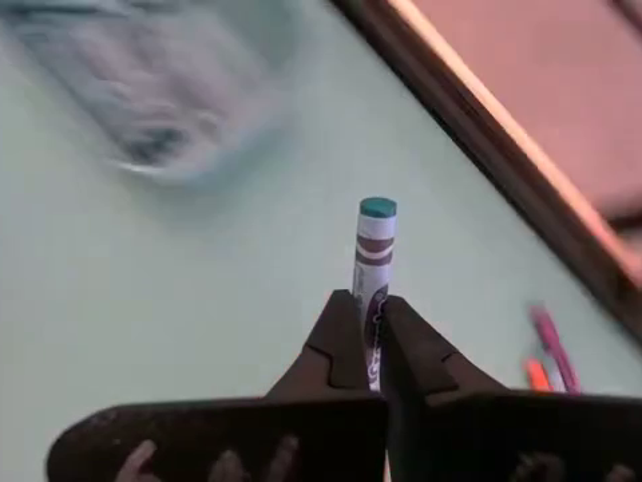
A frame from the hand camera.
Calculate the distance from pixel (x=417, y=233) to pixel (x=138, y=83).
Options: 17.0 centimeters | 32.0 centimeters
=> 17.0 centimeters
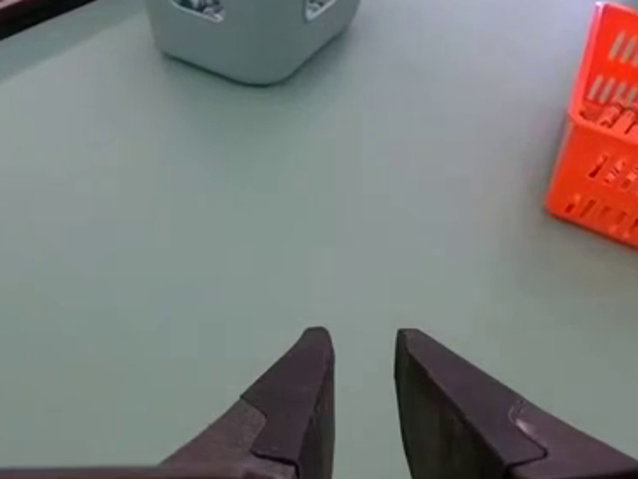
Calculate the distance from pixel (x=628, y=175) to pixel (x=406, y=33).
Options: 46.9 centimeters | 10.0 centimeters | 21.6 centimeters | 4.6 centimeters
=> 21.6 centimeters
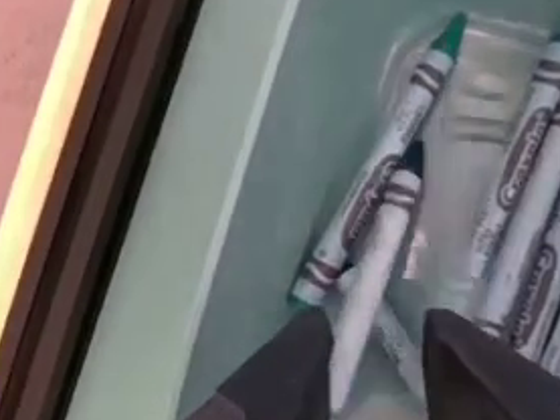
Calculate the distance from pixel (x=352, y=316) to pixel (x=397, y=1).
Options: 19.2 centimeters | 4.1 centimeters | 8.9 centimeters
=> 8.9 centimeters
